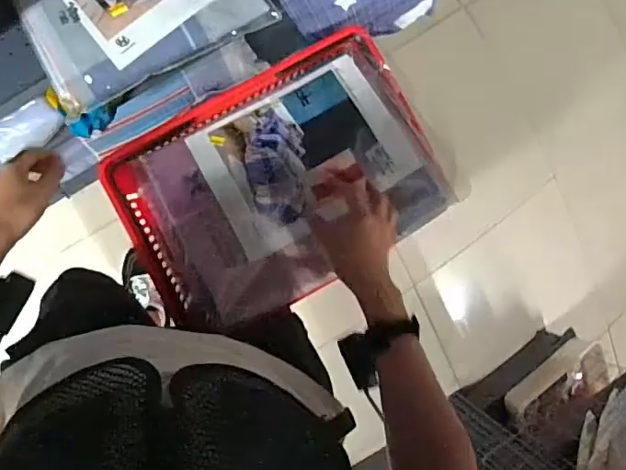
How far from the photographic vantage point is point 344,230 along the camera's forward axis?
70.0 cm

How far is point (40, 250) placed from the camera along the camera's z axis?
1337 millimetres

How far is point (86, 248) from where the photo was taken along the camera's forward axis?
55.75 inches

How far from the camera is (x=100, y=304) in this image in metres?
0.95

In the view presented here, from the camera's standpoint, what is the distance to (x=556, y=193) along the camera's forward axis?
1887 millimetres

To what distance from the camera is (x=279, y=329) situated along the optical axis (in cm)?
91.1

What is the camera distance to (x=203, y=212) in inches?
30.08

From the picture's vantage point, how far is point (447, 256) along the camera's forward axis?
1.70 metres
